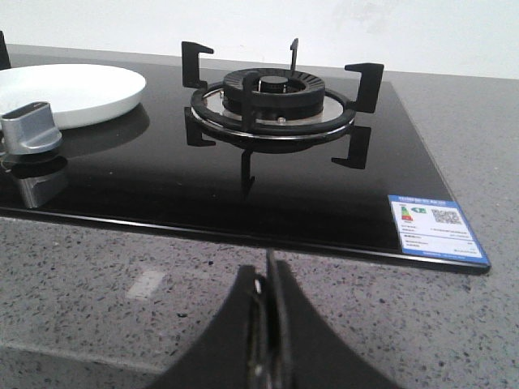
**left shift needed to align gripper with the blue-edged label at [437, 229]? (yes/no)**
no

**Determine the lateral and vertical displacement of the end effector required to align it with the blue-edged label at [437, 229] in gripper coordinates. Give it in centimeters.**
10.8 cm to the right, then 4.2 cm down

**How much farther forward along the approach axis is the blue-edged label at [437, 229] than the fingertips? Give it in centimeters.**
about 12.6 cm

